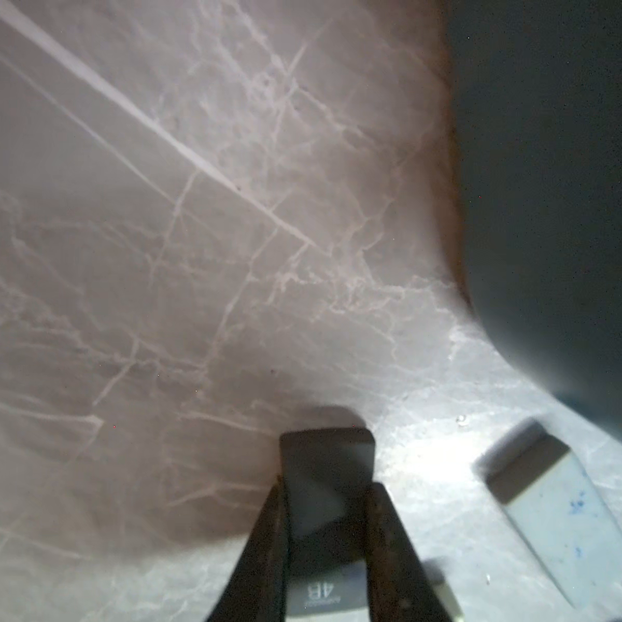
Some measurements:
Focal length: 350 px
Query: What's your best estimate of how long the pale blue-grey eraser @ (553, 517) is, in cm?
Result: 4.5 centimeters.
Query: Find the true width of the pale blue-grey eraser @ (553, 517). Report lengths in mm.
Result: It measures about 25 millimeters.
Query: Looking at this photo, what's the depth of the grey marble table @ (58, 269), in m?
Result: 0.084 meters.
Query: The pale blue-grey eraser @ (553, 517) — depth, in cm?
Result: That's 9.9 centimeters.
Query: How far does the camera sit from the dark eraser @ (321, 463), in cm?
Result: 8.9 centimeters.
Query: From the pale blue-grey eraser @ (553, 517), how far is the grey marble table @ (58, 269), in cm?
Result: approx 14.5 centimeters
